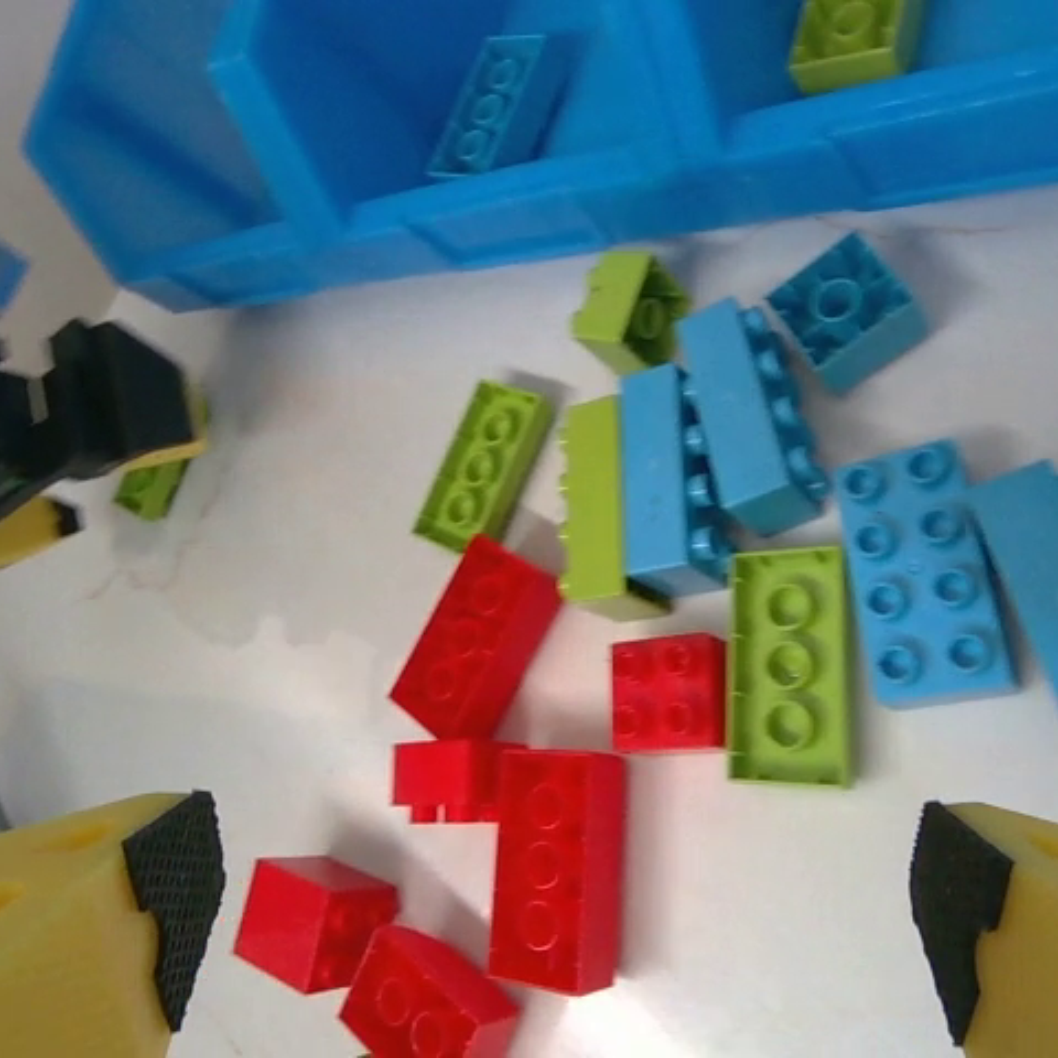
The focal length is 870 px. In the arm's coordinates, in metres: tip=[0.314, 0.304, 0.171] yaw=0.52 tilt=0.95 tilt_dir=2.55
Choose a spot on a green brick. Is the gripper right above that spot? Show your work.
Green brick: pixel (847, 34)
Going straight down, the gripper lands at: (887, 843)
Gap right in the picture ≈ 0.024 m, ignoring height (the point only appears left of the landing spot because of the viewpoint)
Gap up in the picture ≈ 0.234 m
Picture right, in the arm's axes = (cos(yaw), sin(yaw)) = (cos(0.52), sin(0.52)) = (0.868, 0.497)
Picture up, in the arm's axes = (-sin(yaw), cos(yaw)) = (-0.497, 0.868)
Move = gap right × picture right + gap up × picture up = 0.024 × (0.868, 0.497) + 0.234 × (-0.497, 0.868) = (-0.095, 0.215) m
New position = tip + move = (0.314, 0.304) + (-0.095, 0.215) = (0.219, 0.519) m
Distance to move = √((-0.095)² + 0.215²) = 0.235 m
Lined up (within 0.02 m)? 0.235 ≥ 0.02, so no
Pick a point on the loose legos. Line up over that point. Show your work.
Loose legos: pixel (737, 549)
Going straight down, the gripper lands at: (887, 843)
Gap right in the picture ≈ -0.033 m
Gap up in the picture ≈ 0.083 m
Picture right, in the arm's axes = (cos(yaw), sin(yaw)) = (cos(0.52), sin(0.52)) = (0.868, 0.497)
Picture up, in the arm's axes = (-sin(yaw), cos(yaw)) = (-0.497, 0.868)
Move = gap right × picture right + gap up × picture up = -0.033 × (0.868, 0.497) + 0.083 × (-0.497, 0.868) = (-0.070, 0.056) m
New position = tip + move = (0.314, 0.304) + (-0.070, 0.056) = (0.244, 0.360) m
Distance to move = √((-0.070)² + 0.056²) = 0.090 m
Already lined up (within 0.02 m)? 0.090 ≥ 0.02, so no
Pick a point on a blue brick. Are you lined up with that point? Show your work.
Blue brick: pixel (494, 100)
Going straight down, the gripper lands at: (887, 843)
Gap right in the picture ≈ -0.109 m
Gap up in the picture ≈ 0.278 m
Picture right, in the arm's axes = (cos(yaw), sin(yaw)) = (cos(0.52), sin(0.52)) = (0.868, 0.497)
Picture up, in the arm's axes = (-sin(yaw), cos(yaw)) = (-0.497, 0.868)
Move = gap right × picture right + gap up × picture up = -0.109 × (0.868, 0.497) + 0.278 × (-0.497, 0.868) = (-0.233, 0.187) m
New position = tip + move = (0.314, 0.304) + (-0.233, 0.187) = (0.081, 0.491) m
Distance to move = √((-0.233)² + 0.187²) = 0.299 m
Lined up (within 0.02 m)? 0.299 ≥ 0.02, so no
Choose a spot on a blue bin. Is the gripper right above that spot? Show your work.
Blue bin: pixel (519, 210)
Going straight down, the gripper lands at: (887, 843)
Gap right in the picture ≈ -0.083 m
Gap up in the picture ≈ 0.197 m
Picture right, in the arm's axes = (cos(yaw), sin(yaw)) = (cos(0.52), sin(0.52)) = (0.868, 0.497)
Picture up, in the arm's axes = (-sin(yaw), cos(yaw)) = (-0.497, 0.868)
Move = gap right × picture right + gap up × picture up = -0.083 × (0.868, 0.497) + 0.197 × (-0.497, 0.868) = (-0.170, 0.130) m
New position = tip + move = (0.314, 0.304) + (-0.170, 0.130) = (0.144, 0.434) m
Distance to move = √((-0.170)² + 0.130²) = 0.214 m
Lined up (within 0.02 m)? 0.214 ≥ 0.02, so no
